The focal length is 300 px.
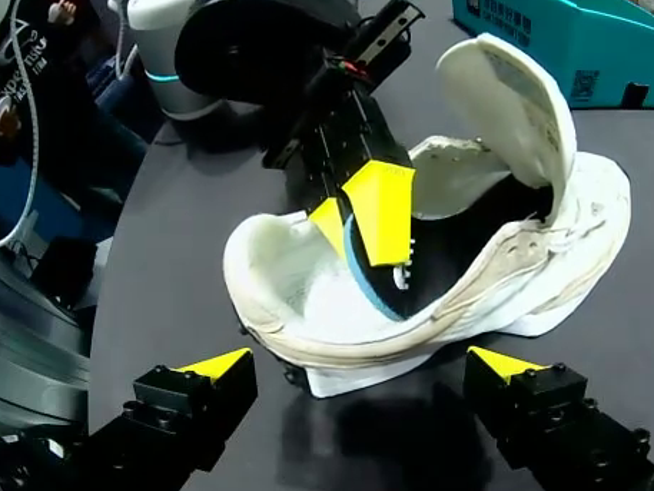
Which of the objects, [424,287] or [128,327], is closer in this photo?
[424,287]

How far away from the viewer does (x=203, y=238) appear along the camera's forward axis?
0.295 m

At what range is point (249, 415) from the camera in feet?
0.629

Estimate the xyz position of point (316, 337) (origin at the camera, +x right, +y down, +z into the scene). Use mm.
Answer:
(-5, 37, 121)

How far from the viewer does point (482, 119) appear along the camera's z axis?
0.116m

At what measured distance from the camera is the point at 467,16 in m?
0.388

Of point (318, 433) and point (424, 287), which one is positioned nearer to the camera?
point (318, 433)

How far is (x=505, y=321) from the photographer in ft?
0.433

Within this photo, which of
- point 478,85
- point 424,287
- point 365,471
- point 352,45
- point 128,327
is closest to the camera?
point 478,85

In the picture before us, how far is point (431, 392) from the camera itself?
169 millimetres

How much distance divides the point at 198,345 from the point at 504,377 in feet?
0.762

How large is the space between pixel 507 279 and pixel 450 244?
108mm

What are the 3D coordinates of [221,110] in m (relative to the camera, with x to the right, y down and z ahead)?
(-0.176, -0.216, 0.438)

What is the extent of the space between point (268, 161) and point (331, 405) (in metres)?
0.169

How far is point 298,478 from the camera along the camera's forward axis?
0.160 meters

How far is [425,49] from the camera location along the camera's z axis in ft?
1.287

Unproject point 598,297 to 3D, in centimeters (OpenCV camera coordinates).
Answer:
(20.2, 4.0, 15.7)

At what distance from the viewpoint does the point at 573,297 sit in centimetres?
13.9

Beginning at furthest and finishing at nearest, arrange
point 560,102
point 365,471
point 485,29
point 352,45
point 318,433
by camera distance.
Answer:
point 485,29
point 318,433
point 365,471
point 352,45
point 560,102

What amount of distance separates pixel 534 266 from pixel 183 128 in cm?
52.1

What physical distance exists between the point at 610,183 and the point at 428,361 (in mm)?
177

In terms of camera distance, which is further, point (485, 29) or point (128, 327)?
point (485, 29)

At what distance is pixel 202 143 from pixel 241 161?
4.11 inches
